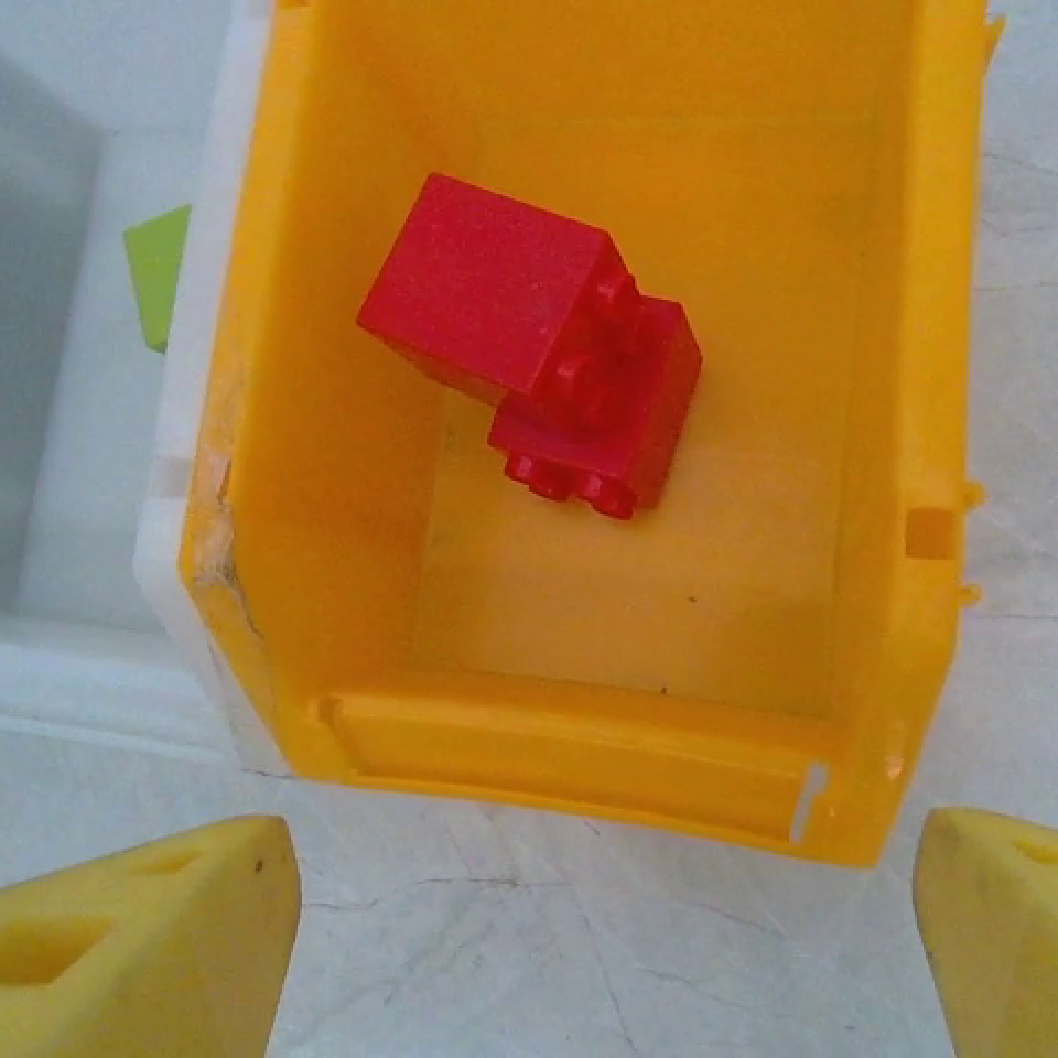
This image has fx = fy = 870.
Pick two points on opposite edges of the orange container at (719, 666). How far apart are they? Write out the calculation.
Physical size ≈ 12.0 cm
Edge pixels: (219, 329), (964, 439)
Apparent size = sqrt((964 - 219)^2 + (439 - 329)^2) = 753 px
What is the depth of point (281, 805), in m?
0.219
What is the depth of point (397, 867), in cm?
21.0
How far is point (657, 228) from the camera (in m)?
0.214
